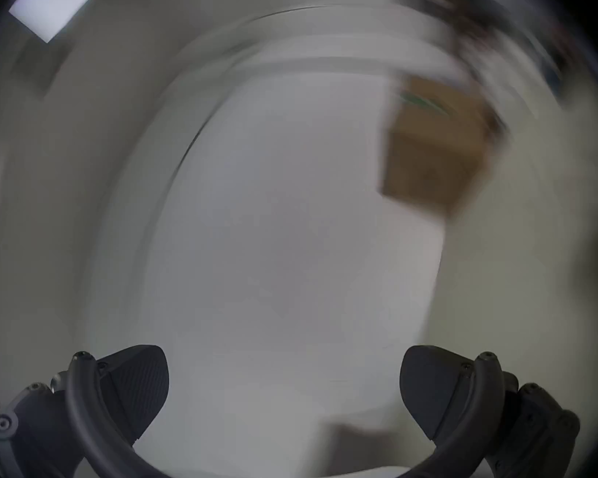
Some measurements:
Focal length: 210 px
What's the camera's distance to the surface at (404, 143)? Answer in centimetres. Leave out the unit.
83.8
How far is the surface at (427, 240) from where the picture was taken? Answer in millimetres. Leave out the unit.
1100
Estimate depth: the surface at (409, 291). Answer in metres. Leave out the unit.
1.075
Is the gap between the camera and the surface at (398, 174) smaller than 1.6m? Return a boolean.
true
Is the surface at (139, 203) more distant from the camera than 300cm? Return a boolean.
false
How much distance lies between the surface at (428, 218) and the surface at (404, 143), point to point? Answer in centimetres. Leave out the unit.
51.7
